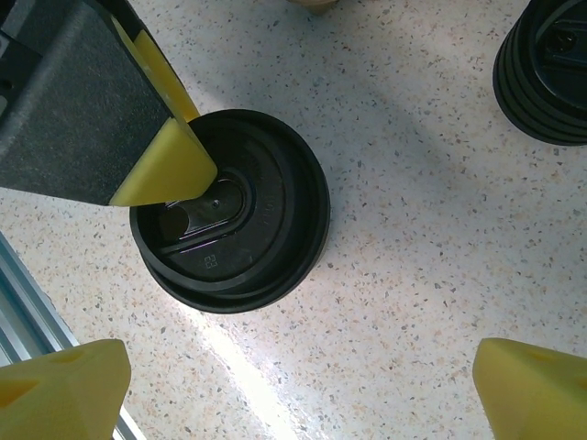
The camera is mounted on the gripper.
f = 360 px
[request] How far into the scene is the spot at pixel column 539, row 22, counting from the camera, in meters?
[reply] It's 0.187 m away.
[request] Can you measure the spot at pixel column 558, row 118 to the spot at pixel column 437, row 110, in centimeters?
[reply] About 7.5 cm.
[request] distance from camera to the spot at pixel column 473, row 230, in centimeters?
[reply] 23.1 cm.
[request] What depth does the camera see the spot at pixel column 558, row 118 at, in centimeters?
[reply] Depth: 18.9 cm.
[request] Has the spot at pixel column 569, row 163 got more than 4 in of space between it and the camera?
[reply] yep
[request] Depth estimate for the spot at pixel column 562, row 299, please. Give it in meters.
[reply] Close to 0.215 m.
